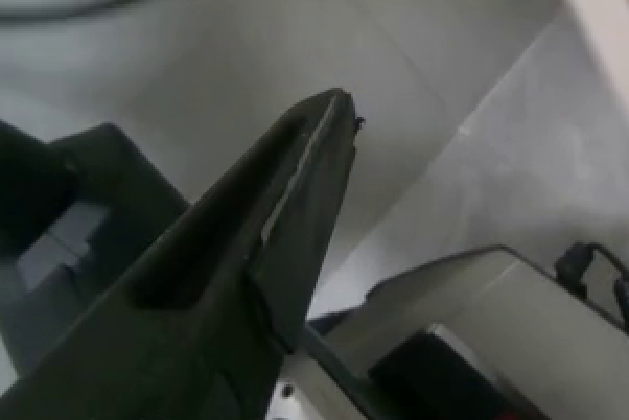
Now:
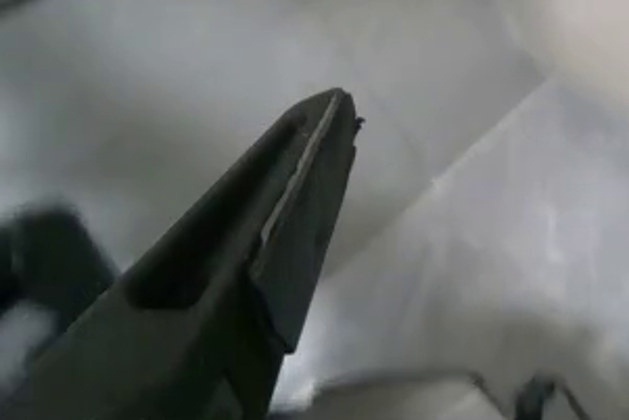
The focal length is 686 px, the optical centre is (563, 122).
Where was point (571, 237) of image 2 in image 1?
[597, 151]
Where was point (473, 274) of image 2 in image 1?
[508, 203]
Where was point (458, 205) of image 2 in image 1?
[486, 144]
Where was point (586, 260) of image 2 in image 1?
[613, 169]
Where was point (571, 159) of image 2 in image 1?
[588, 81]
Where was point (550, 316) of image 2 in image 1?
[586, 227]
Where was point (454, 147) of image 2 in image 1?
[475, 88]
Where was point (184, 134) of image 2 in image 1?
[216, 83]
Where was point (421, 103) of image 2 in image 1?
[435, 43]
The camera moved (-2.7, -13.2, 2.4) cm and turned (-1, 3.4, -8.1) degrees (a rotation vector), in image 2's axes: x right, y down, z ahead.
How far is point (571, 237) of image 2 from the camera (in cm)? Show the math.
Match in image 1: (597, 151)
Lens distortion: small
With the camera's turn undone = (597, 151) rotated by (1, -3.4, 8.1) degrees = (553, 141)
Shift in y = 141 − 237 = -96 px
Pixels from centre = 141 − 122 = 19 px
Depth = (focal length × move down − pixels from centre × move ahead) / shift = (686 × (-13.2) − 19 × 2.4) / (-96) = (-9055.2 − 45.6) / (-96) = -9100.8 / (-96) = 94.8 cm
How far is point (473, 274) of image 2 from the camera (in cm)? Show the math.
Match in image 1: (508, 203)
Lens distortion: small
With the camera's turn undone = (508, 203) rotated by (1, -3.4, 8.1) degrees = (457, 180)
Shift in y = 180 − 274 = -94 px
Pixels from centre = 180 − 122 = 58 px
Depth = (focal length × move down − pixels from centre × move ahead) / shift = (686 × (-13.2) − 58 × 2.4) / (-94) = (-9055.2 − 139.2) / (-94) = -9194.4 / (-94) = 97.8 cm
